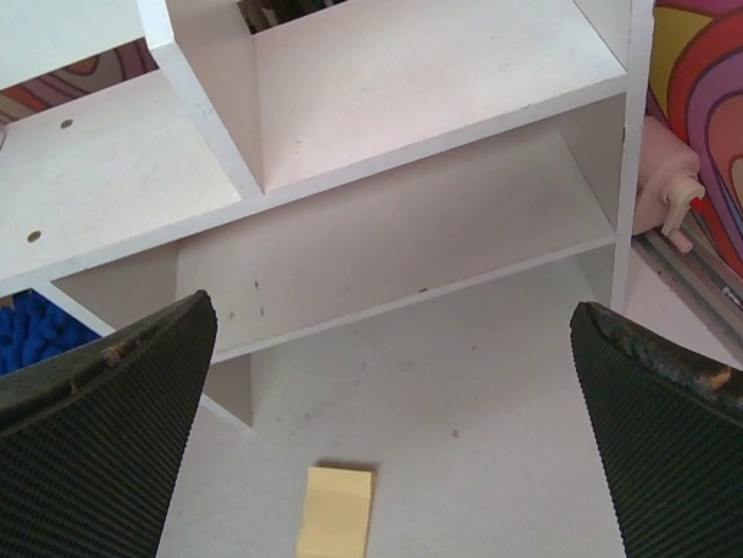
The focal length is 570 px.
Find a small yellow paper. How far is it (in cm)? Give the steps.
Pixel: (337, 501)
Opposite edges: (302, 522), (367, 530)
Span in pixels = √((367 - 302)² + (530 - 522)²) = 65 px
Actual span ≈ 4.9 cm
Depth = focal length · actual span / span in pixels = 570 · 4.9 / 65 = 43.0 cm
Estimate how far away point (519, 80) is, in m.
0.279
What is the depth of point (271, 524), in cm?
43.4
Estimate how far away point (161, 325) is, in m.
0.120
